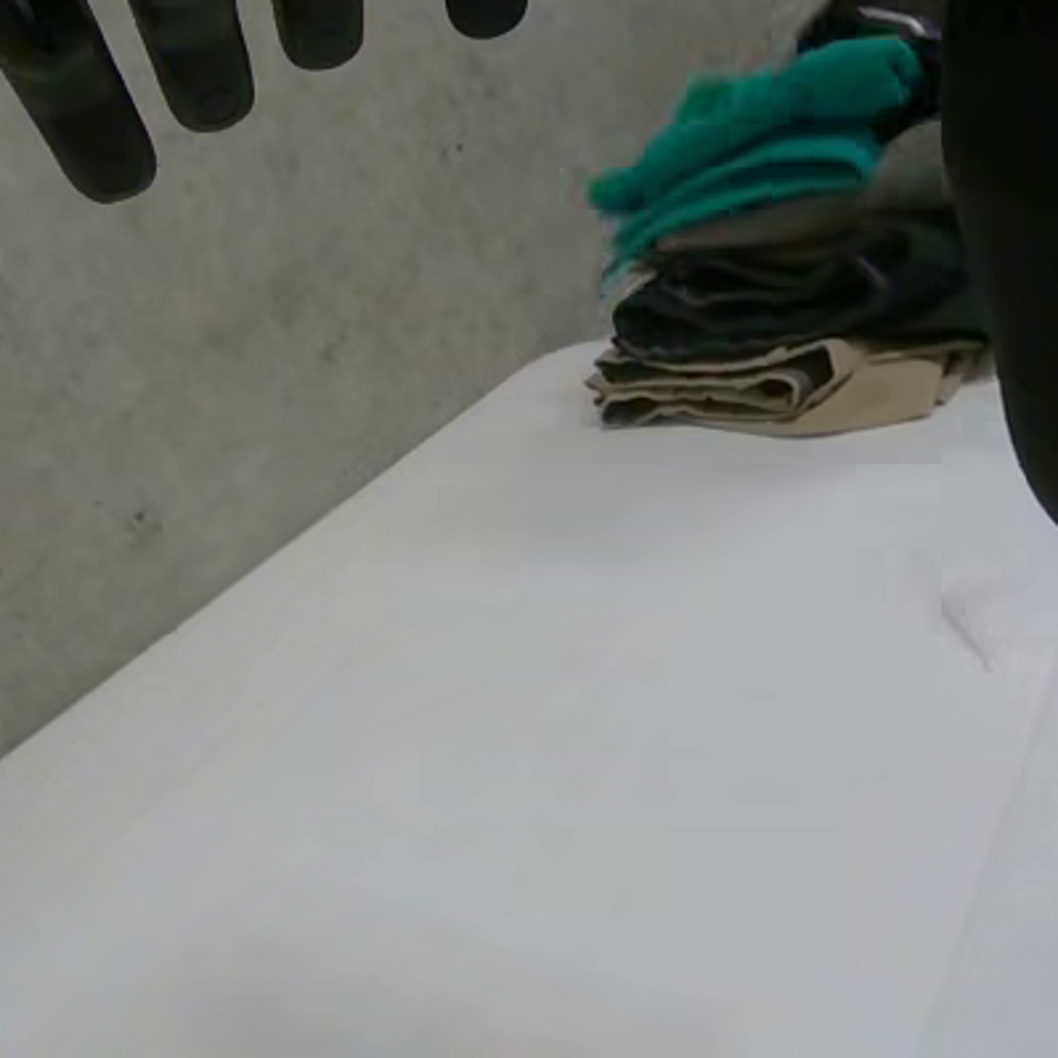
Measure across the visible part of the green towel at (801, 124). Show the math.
Actual size ≈ 21.7 cm
Edges: (592, 199), (919, 83)
Size in pixels = √((919 - 592)² + (199 - 83)²) = 347 px
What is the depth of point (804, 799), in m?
0.335
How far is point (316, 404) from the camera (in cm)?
80.3
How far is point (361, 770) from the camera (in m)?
0.444
